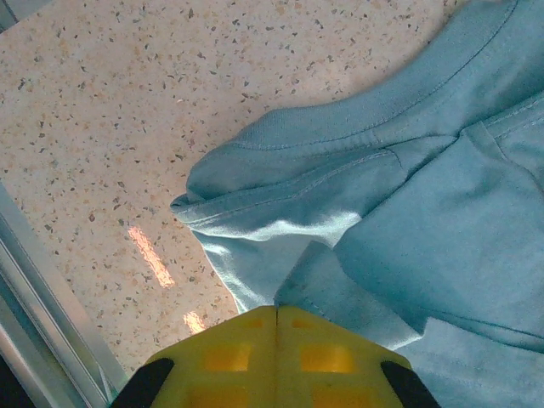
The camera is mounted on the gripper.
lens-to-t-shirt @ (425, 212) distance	15 centimeters
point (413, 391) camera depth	5 centimeters
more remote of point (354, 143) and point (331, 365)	point (354, 143)
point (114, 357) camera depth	20 centimeters
